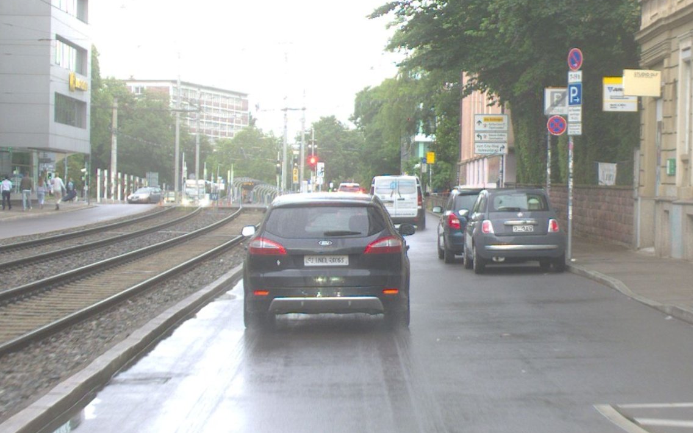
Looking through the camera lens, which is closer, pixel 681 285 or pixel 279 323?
pixel 279 323

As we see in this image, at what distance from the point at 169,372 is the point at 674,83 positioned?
24.0 metres

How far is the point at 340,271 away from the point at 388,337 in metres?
0.85

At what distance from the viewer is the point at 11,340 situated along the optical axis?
21.1m

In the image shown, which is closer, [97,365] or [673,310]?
[97,365]

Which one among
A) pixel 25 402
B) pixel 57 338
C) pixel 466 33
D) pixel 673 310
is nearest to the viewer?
pixel 25 402

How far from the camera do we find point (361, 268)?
844 inches

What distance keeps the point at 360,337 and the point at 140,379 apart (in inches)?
181

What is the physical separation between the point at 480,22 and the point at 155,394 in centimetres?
4201

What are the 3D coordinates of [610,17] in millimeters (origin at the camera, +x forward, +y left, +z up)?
(44324, -5613, 4197)

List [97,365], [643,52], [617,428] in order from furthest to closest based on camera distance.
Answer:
[643,52]
[97,365]
[617,428]

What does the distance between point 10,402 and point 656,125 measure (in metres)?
33.4

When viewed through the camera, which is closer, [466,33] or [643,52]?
[643,52]

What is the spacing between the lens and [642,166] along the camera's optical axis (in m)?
49.7

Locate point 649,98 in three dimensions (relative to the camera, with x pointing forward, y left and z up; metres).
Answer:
(43.49, -6.33, 2.45)

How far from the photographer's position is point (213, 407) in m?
14.8

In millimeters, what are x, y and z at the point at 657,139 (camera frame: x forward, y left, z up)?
(47507, -7073, 1742)

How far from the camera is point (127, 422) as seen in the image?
14.0 metres

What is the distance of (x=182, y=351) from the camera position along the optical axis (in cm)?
1941

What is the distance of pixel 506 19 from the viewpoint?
49.8m

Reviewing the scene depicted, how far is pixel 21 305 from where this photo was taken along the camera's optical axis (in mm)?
26565

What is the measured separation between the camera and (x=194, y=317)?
23889mm

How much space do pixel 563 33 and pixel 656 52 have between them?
9.74ft
